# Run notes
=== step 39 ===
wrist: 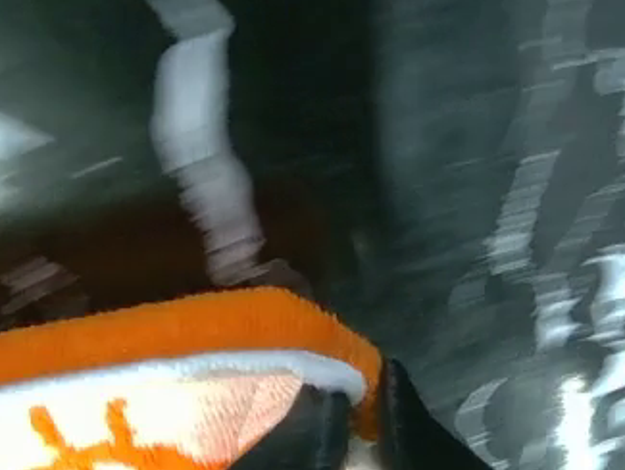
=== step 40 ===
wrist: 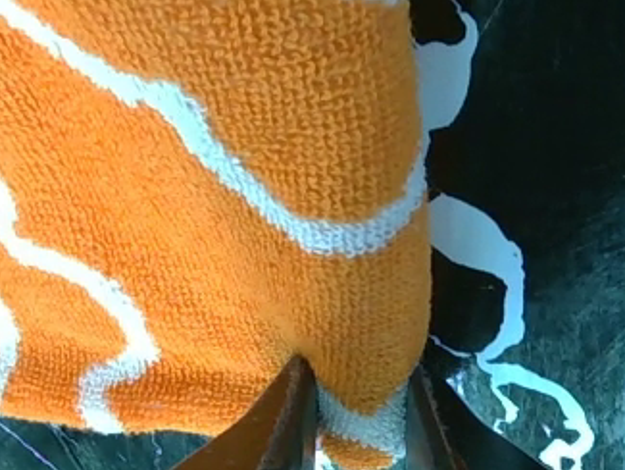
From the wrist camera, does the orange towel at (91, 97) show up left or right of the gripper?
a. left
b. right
a
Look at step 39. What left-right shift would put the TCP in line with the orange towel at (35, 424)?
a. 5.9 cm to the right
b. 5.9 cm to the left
b
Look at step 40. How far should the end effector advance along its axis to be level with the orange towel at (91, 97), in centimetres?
1.3 cm
